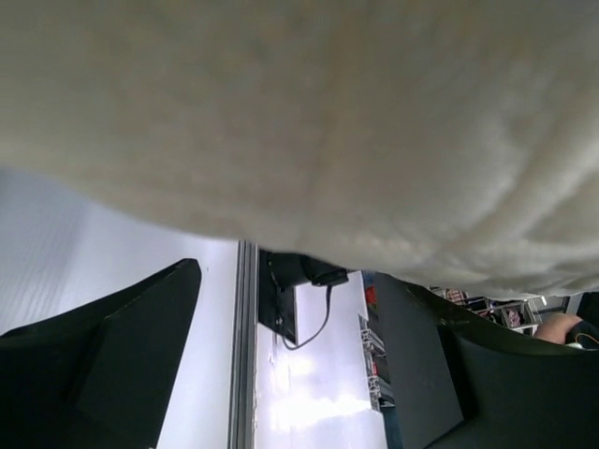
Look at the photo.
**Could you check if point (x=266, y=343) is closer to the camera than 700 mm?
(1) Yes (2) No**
(1)

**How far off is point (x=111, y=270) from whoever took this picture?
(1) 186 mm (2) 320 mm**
(2)

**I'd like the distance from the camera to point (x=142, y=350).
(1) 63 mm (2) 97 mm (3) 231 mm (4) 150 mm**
(2)

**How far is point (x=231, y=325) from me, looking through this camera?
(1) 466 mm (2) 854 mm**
(1)

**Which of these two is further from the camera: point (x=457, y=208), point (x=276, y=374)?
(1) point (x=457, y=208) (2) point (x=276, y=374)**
(2)

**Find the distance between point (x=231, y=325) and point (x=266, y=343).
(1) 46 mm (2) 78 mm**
(2)

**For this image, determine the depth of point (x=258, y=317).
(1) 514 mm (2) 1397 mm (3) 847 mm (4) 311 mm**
(1)

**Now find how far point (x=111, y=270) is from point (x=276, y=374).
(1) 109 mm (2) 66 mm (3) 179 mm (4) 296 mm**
(4)

